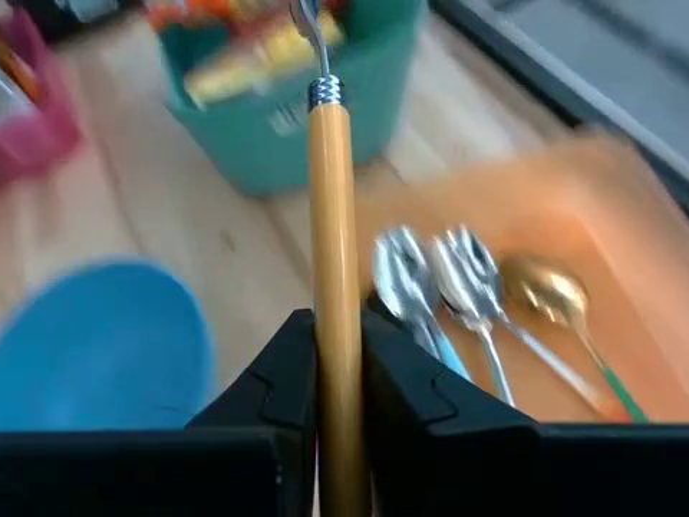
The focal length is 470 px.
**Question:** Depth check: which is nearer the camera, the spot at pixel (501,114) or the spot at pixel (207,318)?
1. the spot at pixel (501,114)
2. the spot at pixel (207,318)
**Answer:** 2. the spot at pixel (207,318)

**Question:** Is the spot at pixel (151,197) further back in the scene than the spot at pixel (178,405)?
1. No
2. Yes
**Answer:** 2. Yes

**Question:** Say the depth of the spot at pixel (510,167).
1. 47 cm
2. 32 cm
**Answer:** 2. 32 cm

